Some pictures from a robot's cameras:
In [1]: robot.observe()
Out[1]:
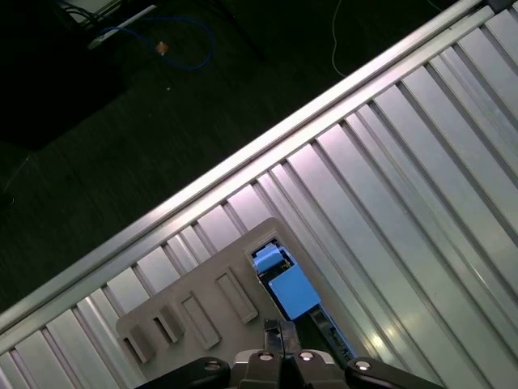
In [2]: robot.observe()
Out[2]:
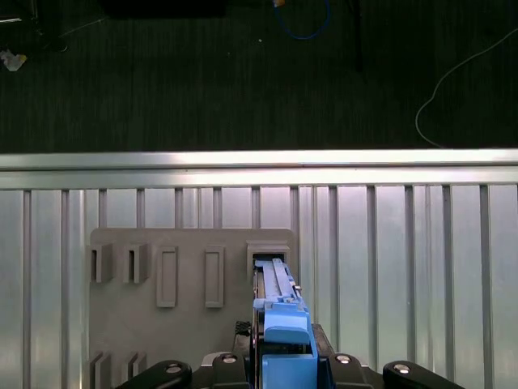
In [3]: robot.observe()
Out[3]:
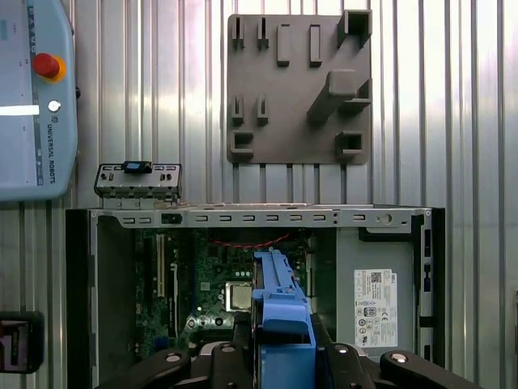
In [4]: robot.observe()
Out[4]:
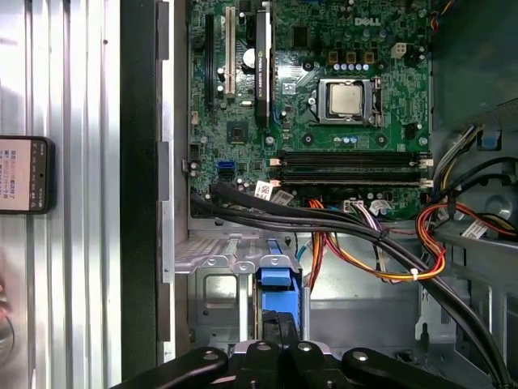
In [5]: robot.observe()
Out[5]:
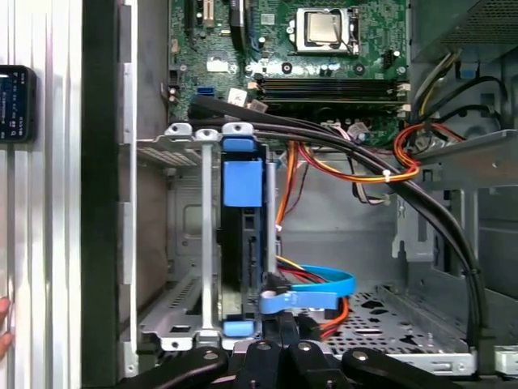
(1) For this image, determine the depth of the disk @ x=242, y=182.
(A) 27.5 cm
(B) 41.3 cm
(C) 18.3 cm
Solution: (C) 18.3 cm
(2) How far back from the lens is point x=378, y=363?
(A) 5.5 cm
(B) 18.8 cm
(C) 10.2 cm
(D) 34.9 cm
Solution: (C) 10.2 cm
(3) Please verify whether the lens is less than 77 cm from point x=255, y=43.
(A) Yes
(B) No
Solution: (A) Yes
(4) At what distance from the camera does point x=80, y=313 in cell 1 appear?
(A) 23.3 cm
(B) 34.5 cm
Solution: (B) 34.5 cm
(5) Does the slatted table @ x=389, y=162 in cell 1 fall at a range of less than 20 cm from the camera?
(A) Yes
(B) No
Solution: (B) No
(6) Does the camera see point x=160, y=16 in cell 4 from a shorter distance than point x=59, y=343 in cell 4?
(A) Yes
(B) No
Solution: (A) Yes
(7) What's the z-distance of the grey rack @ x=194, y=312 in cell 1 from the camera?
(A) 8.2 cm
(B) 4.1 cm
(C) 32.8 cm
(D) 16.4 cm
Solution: (C) 32.8 cm
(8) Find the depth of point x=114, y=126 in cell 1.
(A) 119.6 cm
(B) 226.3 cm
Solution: (A) 119.6 cm
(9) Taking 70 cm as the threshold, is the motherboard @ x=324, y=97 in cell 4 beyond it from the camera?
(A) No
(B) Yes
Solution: (A) No
